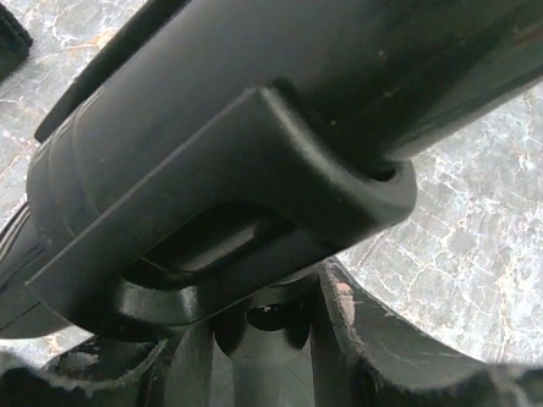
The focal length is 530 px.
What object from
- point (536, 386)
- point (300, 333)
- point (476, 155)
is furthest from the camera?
point (476, 155)

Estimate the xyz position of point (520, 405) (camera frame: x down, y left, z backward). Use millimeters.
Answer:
(13, -16, -33)

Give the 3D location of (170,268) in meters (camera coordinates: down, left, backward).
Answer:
(0.009, 0.014, -0.072)

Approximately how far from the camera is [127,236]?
0.213 ft

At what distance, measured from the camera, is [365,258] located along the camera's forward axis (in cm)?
29.3

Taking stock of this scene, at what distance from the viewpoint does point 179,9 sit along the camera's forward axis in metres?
0.07

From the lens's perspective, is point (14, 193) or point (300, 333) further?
point (14, 193)

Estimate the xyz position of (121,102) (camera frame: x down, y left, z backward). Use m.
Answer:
(-0.013, 0.018, -0.065)

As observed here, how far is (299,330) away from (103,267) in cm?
6.3

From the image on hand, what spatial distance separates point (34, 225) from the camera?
7.4 cm

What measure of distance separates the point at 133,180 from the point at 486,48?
4.1 cm

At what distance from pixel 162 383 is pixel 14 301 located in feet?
0.10

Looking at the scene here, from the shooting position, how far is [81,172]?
67 millimetres

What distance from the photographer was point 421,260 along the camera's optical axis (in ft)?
0.97

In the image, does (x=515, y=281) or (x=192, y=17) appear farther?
(x=515, y=281)

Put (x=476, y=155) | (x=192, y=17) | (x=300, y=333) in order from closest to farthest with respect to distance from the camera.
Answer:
1. (x=192, y=17)
2. (x=300, y=333)
3. (x=476, y=155)

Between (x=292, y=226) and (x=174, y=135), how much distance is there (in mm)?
17

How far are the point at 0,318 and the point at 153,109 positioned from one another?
0.171 feet

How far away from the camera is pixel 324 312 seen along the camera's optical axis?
0.10 m

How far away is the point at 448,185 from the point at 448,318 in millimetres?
83

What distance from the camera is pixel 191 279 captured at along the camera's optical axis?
7.4 cm

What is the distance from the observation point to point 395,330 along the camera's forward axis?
8.9 centimetres
